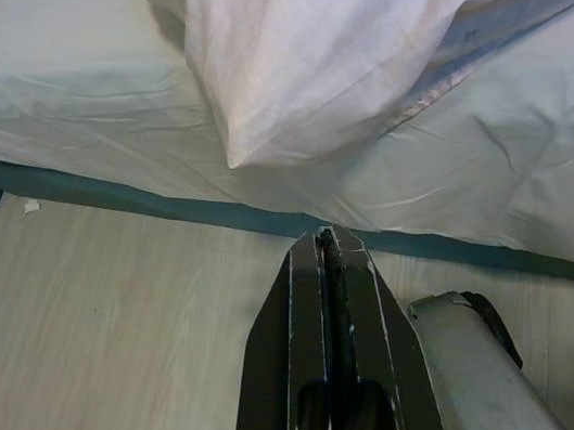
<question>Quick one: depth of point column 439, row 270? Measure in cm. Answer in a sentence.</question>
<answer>From the lens, point column 439, row 270 is about 65.7 centimeters away.</answer>
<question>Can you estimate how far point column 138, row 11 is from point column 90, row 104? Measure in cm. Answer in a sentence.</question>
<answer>In the real scene, point column 90, row 104 and point column 138, row 11 are separated by 9.9 centimeters, point to point.</answer>
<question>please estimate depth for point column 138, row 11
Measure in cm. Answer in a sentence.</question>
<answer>Looking through the camera, point column 138, row 11 is about 40.3 centimeters away.</answer>
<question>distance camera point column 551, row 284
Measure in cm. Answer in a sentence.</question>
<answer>Relative to the camera, point column 551, row 284 sits at a depth of 62.0 centimeters.</answer>
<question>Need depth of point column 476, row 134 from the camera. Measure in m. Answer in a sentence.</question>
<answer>The estimated depth of point column 476, row 134 from the camera is 0.299 meters.</answer>
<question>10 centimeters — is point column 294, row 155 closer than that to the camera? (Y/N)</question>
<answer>N.</answer>
